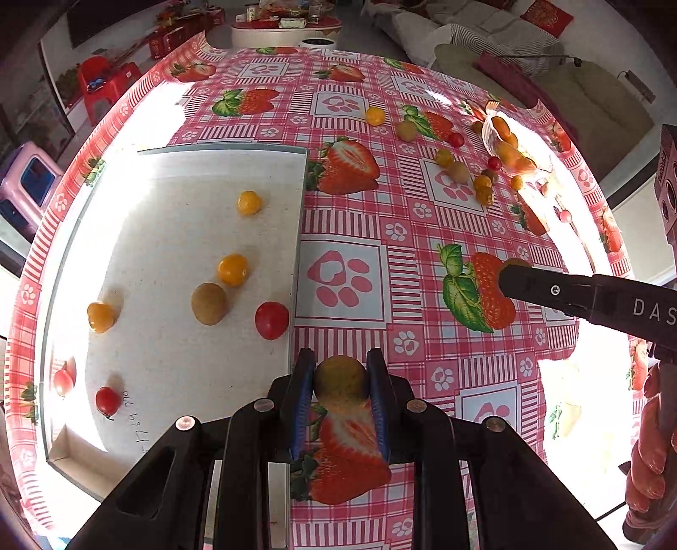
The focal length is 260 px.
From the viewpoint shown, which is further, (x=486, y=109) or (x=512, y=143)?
(x=486, y=109)

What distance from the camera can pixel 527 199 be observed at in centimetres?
27.7

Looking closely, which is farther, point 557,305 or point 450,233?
point 450,233

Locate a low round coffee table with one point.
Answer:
(286, 34)

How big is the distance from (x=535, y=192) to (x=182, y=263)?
444 mm

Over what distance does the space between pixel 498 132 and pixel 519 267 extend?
0.870ft

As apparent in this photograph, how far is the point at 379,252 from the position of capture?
20.5 cm

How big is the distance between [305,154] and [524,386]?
0.278 meters

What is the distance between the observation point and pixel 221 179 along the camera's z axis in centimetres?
20.2

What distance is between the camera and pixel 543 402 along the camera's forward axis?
0.591 feet

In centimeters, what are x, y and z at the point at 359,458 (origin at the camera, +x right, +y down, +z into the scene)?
(1.2, 11.3, 14.9)

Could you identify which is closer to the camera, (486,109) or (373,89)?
(373,89)

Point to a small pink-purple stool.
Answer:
(29, 182)

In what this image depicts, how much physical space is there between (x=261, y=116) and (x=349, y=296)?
0.777 feet

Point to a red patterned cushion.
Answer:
(548, 15)

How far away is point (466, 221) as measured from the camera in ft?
0.767

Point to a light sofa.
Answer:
(487, 39)

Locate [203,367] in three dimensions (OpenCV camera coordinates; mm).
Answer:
(-90, 51, 149)

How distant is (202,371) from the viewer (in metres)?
0.148

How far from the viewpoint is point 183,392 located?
140 millimetres

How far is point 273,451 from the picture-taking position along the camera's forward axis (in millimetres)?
67
